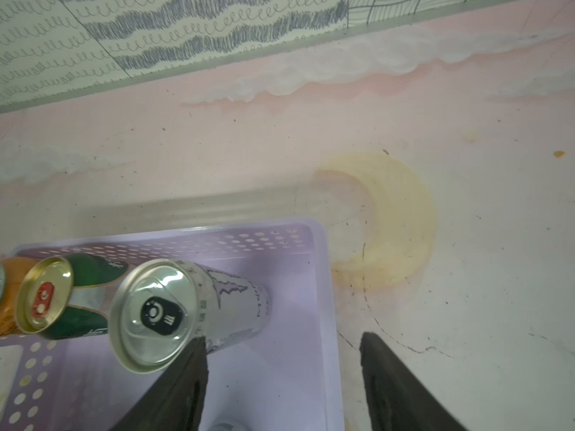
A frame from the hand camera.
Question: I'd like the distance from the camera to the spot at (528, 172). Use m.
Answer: 0.254 m

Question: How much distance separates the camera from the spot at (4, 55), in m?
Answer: 0.420 m

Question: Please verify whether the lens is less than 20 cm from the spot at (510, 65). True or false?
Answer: False

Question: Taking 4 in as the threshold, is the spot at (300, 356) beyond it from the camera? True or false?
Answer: True

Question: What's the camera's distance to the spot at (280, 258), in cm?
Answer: 27.4 cm

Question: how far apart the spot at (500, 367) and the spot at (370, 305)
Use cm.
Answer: 11.0 cm

